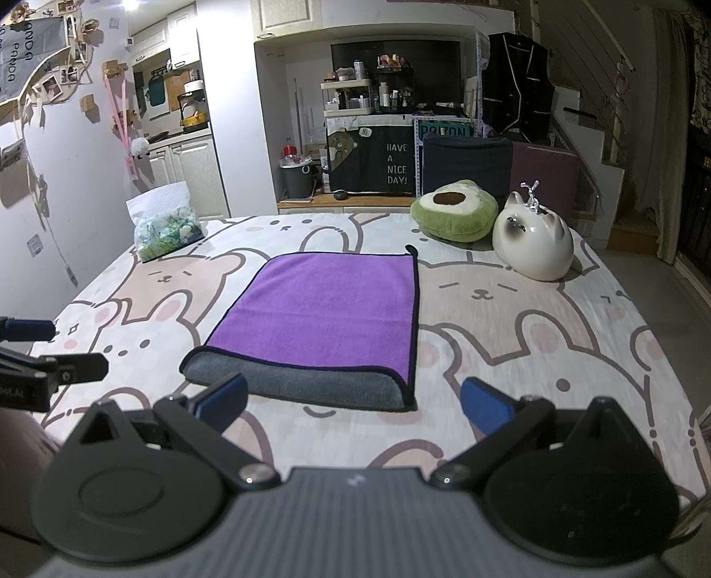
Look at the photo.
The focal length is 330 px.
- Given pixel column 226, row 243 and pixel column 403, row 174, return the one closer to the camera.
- Pixel column 226, row 243
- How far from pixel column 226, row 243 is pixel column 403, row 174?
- 1.722 metres
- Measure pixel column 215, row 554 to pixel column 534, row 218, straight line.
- 0.590 metres
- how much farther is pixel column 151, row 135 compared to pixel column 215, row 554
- 2.435 metres
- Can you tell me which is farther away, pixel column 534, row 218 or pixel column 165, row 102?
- Pixel column 165, row 102
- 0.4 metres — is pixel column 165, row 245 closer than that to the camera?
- No
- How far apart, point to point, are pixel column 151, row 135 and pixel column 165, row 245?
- 2.774 metres
